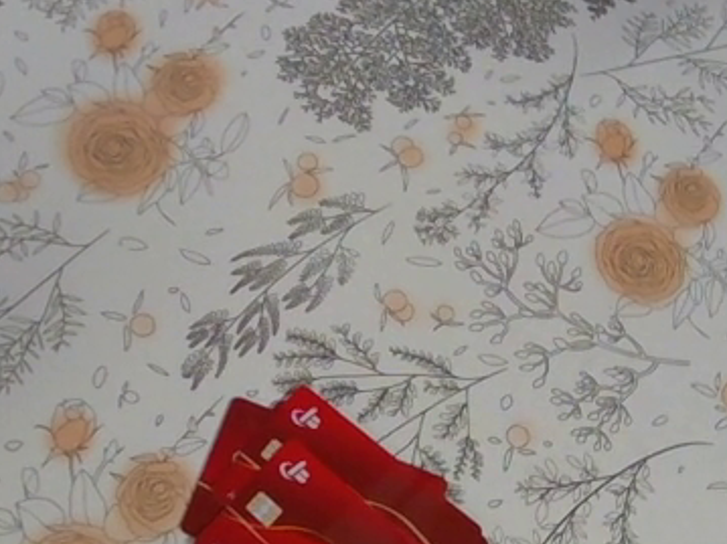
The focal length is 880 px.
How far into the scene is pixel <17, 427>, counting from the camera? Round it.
Approximately 30 cm.
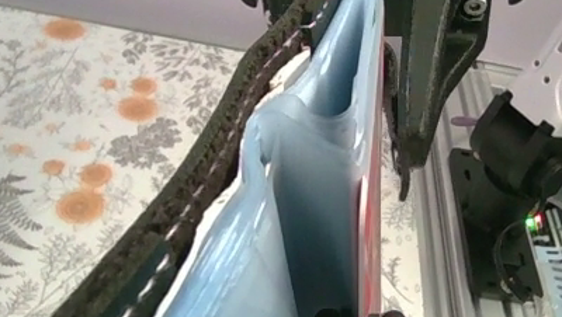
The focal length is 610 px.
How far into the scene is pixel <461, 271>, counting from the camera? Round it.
Approximately 57 cm.
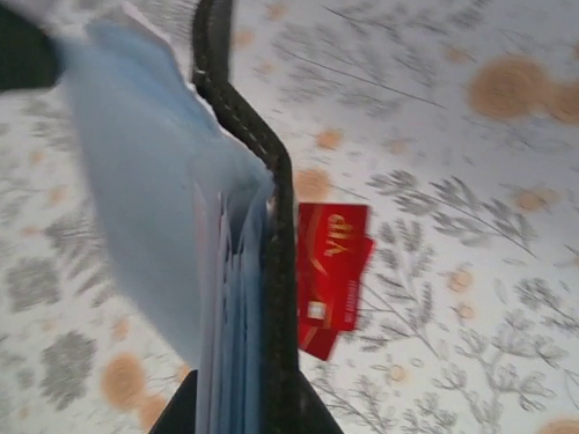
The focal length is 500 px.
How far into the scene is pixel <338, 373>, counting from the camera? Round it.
Approximately 32 cm.
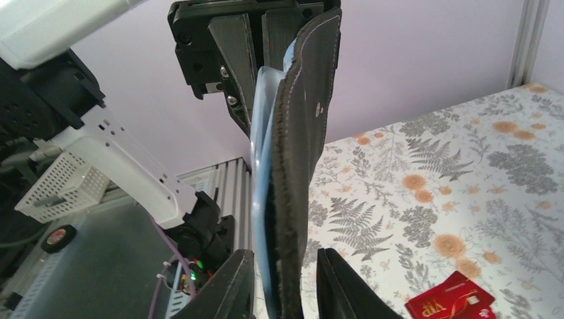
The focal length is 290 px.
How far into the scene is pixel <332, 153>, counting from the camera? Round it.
Approximately 69 cm.
